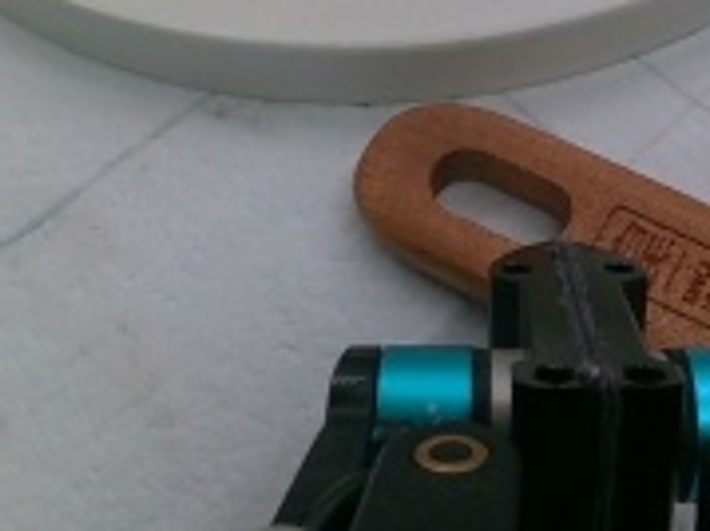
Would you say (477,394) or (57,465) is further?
(57,465)

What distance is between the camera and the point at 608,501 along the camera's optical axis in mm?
69

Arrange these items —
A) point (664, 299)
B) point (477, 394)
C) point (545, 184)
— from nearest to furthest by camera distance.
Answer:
1. point (477, 394)
2. point (664, 299)
3. point (545, 184)

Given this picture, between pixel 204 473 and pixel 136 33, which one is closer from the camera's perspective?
pixel 204 473

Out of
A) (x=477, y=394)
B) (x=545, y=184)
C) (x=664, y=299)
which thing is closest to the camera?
(x=477, y=394)

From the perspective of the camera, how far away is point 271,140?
0.432 ft

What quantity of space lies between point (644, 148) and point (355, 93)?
0.04m

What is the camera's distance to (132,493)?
110 millimetres

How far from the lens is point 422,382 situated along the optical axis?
7.6 centimetres

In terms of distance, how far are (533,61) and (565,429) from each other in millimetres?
74

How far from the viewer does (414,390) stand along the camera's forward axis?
0.249 ft

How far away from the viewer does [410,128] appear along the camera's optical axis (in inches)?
4.88

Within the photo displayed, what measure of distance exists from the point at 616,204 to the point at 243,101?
59 millimetres

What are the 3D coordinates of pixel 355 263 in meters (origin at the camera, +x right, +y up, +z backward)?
(0.000, 0.000, -0.120)

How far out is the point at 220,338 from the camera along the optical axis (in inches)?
4.63

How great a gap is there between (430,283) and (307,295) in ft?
0.06

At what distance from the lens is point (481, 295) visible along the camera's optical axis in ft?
0.37

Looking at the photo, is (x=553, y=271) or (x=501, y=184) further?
(x=501, y=184)

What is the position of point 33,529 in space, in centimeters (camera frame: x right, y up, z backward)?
(-3.8, -3.2, -10.9)

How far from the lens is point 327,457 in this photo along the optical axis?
75 millimetres

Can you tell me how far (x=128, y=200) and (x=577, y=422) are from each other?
8.2 cm

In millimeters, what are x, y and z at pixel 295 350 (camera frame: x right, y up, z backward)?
(-7, -11, -115)
